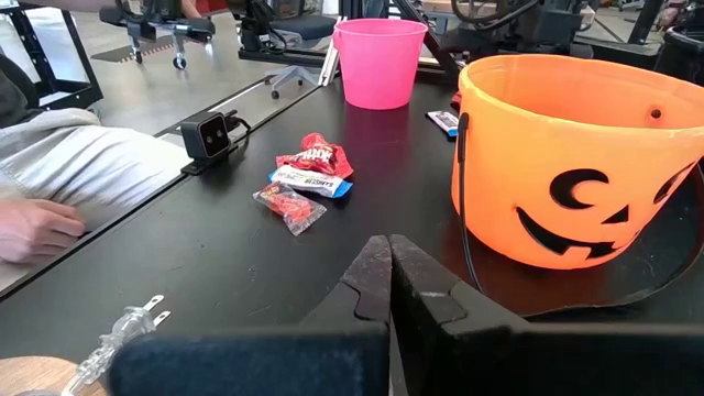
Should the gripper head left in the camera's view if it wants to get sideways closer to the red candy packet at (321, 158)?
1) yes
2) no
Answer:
1
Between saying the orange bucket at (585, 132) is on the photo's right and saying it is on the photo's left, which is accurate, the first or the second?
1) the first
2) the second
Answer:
1
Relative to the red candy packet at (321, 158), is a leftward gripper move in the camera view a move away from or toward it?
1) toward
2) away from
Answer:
1
